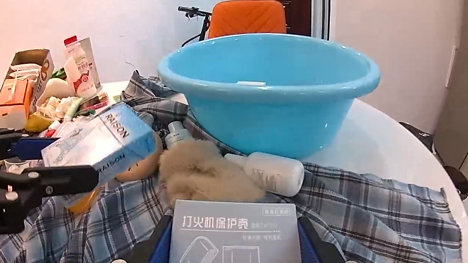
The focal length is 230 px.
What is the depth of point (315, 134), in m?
0.262
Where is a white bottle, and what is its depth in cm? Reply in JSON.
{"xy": [276, 174], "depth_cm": 22.8}
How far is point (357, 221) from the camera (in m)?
0.203
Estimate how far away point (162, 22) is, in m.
1.517
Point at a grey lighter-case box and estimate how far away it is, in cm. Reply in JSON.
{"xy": [226, 248], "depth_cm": 10.2}
